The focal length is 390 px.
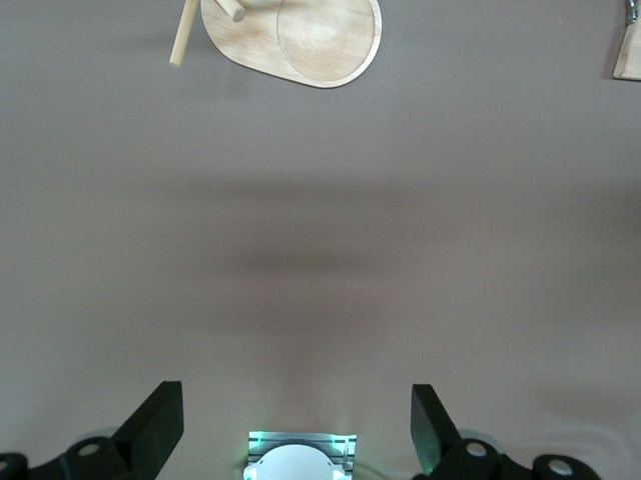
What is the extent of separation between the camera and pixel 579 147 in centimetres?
53.2

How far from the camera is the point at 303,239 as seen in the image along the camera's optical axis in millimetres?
564

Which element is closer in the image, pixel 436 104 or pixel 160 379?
pixel 436 104

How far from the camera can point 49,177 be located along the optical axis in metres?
0.522

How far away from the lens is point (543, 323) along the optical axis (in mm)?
625

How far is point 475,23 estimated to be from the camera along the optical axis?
476mm

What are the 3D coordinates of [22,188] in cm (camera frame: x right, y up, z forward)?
(-41.2, 7.6, 52.6)

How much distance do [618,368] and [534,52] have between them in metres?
0.544

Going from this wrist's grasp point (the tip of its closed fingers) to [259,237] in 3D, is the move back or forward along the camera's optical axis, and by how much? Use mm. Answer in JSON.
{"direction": "forward", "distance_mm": 397}

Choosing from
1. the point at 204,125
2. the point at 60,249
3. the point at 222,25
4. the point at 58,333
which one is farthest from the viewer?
the point at 58,333

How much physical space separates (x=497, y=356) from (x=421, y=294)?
0.182 m

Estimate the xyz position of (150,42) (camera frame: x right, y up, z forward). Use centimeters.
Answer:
(-21.2, 24.8, 47.2)

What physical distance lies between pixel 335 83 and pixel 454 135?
0.174m

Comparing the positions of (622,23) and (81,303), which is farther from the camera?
(81,303)

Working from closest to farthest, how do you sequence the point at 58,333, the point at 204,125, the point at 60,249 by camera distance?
1. the point at 204,125
2. the point at 60,249
3. the point at 58,333

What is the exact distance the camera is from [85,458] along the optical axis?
99 mm

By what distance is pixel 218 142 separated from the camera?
51.4 centimetres

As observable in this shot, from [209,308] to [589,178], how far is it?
0.588 meters

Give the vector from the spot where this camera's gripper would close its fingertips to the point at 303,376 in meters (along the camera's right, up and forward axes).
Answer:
(-0.022, -0.158, 0.480)

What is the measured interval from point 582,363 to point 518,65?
1.639ft

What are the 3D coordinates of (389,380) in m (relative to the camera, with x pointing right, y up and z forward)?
(0.110, -0.230, 0.653)

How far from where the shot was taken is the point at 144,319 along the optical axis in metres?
0.600

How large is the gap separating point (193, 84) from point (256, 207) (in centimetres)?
17.6

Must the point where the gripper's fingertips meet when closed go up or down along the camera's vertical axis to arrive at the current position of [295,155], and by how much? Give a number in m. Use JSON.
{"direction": "up", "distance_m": 0.182}

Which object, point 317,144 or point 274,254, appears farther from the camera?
point 274,254

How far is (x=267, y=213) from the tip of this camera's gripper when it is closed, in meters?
0.405

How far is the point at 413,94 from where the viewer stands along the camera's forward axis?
1.646 ft
